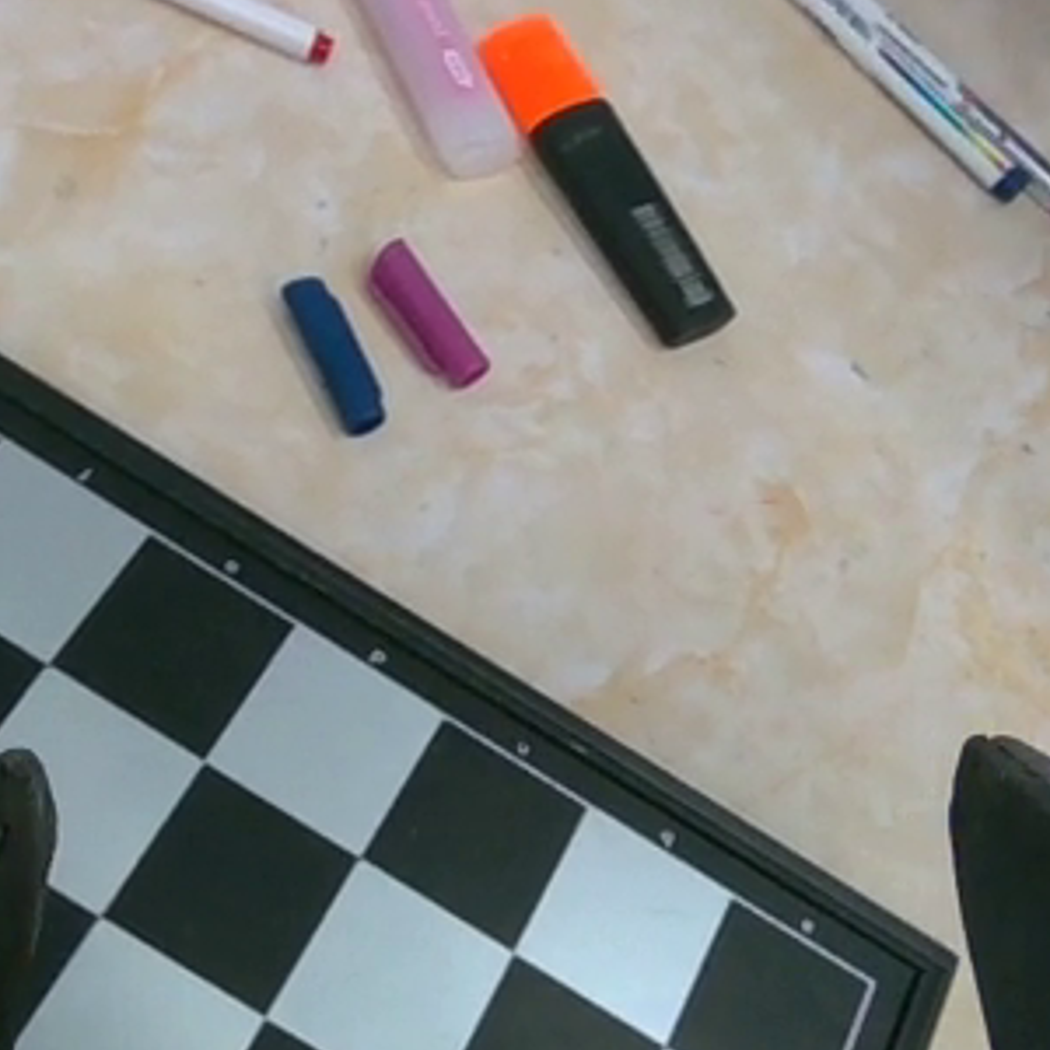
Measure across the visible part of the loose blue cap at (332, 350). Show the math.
True span ~ 4.4 cm
Opposite edges: (296, 277), (373, 431)
Span in pixels = sqrt((373 - 296)**2 + (431 - 277)**2) = 172 px
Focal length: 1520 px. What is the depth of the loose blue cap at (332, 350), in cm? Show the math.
Distance from the camera = focal length * true span / span in pixels = 1520 * 4.4 / 172 = 38.9 cm
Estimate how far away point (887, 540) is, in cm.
41.5
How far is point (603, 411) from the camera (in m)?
0.40
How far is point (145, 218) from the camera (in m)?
0.39
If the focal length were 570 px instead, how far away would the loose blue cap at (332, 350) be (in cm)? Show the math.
Distance from the camera = focal length * true span / span in pixels = 570 * 4.4 / 172 = 14.6 cm
